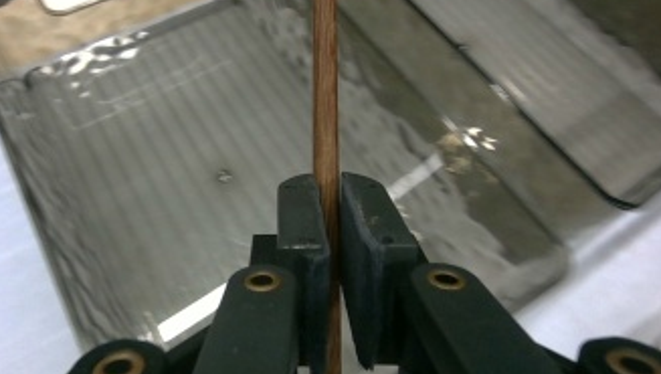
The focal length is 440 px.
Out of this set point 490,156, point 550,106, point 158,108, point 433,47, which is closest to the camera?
point 433,47

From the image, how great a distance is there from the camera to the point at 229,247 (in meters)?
0.222

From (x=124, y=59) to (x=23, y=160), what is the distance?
0.129 meters

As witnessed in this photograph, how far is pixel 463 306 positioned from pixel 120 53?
27.5 cm

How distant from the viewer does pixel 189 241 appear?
0.220 m

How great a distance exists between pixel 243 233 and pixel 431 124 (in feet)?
0.398

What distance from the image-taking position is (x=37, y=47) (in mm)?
249

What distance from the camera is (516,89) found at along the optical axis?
11.48 inches

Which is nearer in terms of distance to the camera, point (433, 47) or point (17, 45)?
point (433, 47)

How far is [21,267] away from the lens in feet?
0.674

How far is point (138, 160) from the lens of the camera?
0.237 metres

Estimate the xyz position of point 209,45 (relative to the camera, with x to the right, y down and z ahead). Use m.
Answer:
(-0.080, -0.093, 0.280)

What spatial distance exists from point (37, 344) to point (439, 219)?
204 millimetres

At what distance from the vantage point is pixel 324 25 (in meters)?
0.094

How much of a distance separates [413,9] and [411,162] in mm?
78

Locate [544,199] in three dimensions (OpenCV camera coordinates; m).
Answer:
(0.102, 0.006, 0.219)

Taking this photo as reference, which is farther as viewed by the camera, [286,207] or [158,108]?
[158,108]

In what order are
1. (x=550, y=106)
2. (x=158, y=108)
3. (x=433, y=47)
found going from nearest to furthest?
(x=433, y=47)
(x=158, y=108)
(x=550, y=106)

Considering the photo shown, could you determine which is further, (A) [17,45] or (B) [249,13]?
(B) [249,13]

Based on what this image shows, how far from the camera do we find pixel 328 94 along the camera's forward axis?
0.303ft

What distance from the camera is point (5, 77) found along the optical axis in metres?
0.215

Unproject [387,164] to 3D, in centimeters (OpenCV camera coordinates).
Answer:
(3.0, -1.2, 24.2)

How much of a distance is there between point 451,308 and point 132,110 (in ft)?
0.784
